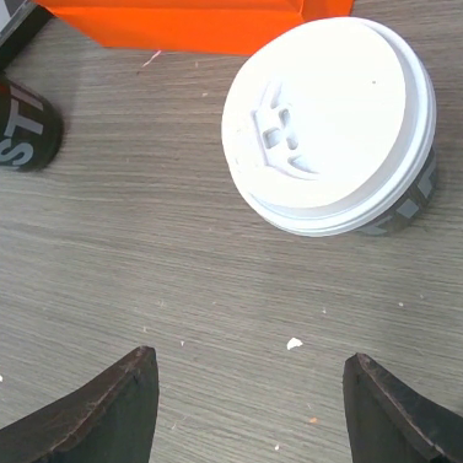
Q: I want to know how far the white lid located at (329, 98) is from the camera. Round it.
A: 21 centimeters
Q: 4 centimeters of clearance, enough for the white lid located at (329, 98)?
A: no
